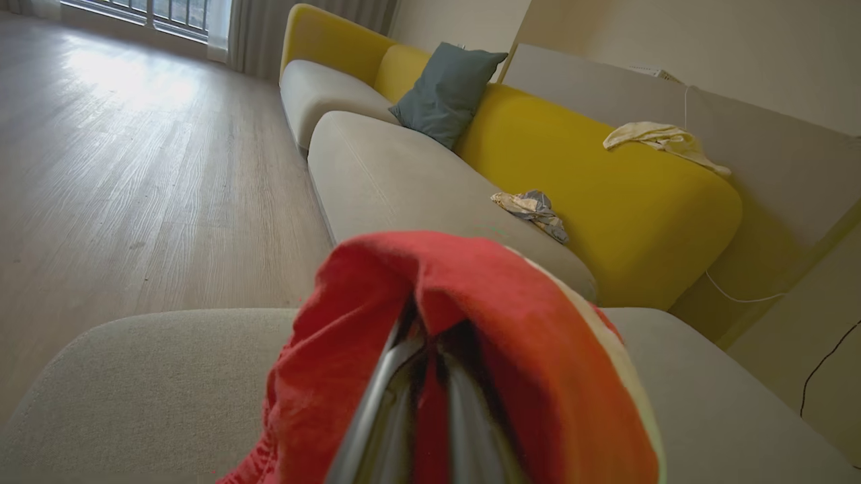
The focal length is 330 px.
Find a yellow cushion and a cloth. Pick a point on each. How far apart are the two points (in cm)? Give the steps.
Yellow cushion: pixel (647, 209), depth: about 79.4 cm
Cloth: pixel (668, 138), depth: about 88.1 cm
Difference in the image plane: about 23.0 cm
Depth difference = 88.1 - 79.4 = 8.7 cm
Distance = sqrt(difference in the image plane^2 + depth difference^2) = sqrt(23.0^2 + 8.7^2) = 24.6 cm
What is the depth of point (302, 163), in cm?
159.5
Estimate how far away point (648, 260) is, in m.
0.79
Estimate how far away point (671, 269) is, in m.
0.81
